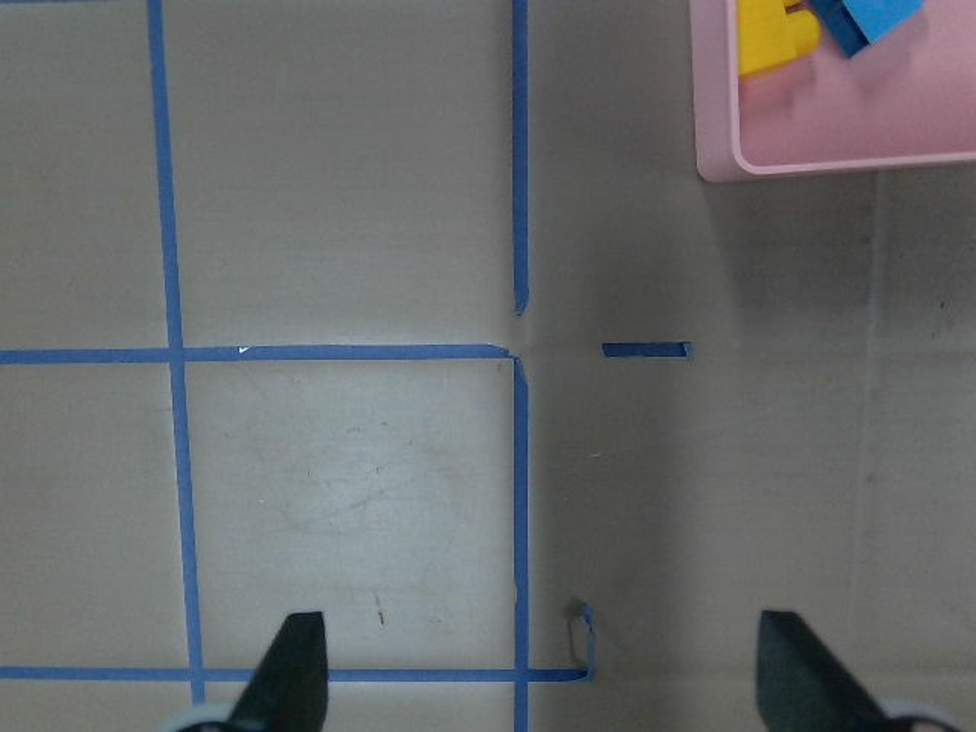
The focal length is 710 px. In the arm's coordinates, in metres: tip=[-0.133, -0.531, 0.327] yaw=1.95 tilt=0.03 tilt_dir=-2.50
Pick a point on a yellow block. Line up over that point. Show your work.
Yellow block: pixel (778, 37)
Going straight down, the gripper lands at: (518, 412)
Offset right in the picture ≈ 0.163 m
Offset up in the picture ≈ 0.232 m
Picture right, in the arm's axes = (cos(yaw), sin(yaw)) = (cos(1.95), sin(1.95)) = (-0.370, 0.929)
Picture up, in the arm's axes = (-sin(yaw), cos(yaw)) = (-0.929, -0.370)
Move = offset right · picture right + offset up · picture up = 0.163 · (-0.370, 0.929) + 0.232 · (-0.929, -0.370) = (-0.276, 0.066) m
Target = tip + move = (-0.133, -0.531) + (-0.276, 0.066) = (-0.409, -0.465) m
Distance to move = √((-0.276)² + 0.066²) = 0.284 m
Already lined up (within 0.02 m)? 0.284 ≥ 0.02, so no
